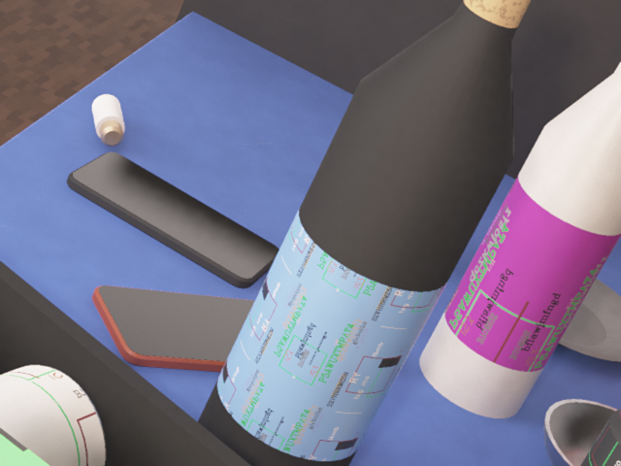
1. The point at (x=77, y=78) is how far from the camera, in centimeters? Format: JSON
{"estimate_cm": 278.1}
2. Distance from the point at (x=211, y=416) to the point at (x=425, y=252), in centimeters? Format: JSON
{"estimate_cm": 16.5}
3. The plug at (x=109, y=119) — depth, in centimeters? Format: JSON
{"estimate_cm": 120.5}
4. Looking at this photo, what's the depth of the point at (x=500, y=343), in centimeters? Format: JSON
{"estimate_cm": 107.2}
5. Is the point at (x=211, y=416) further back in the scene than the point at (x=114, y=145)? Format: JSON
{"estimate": false}
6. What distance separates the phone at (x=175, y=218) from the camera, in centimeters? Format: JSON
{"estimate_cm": 113.7}
